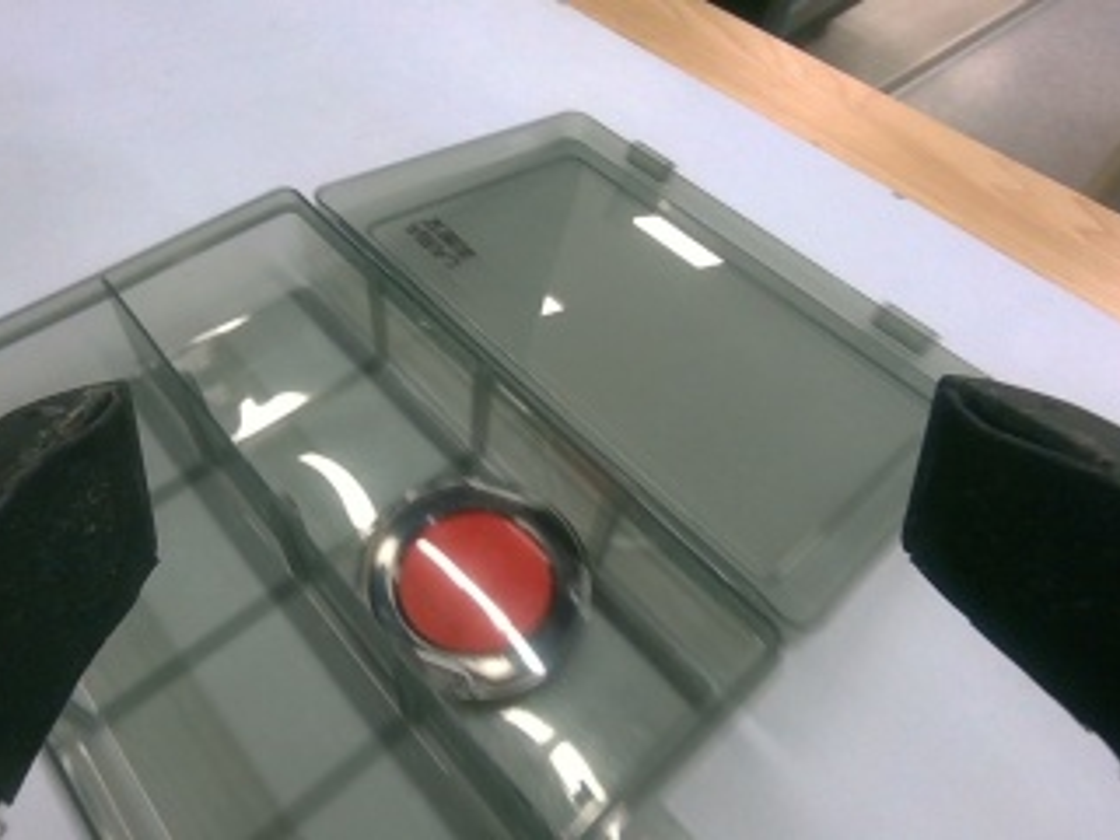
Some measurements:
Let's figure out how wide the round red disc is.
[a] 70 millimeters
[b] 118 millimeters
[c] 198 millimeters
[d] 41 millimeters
[d]

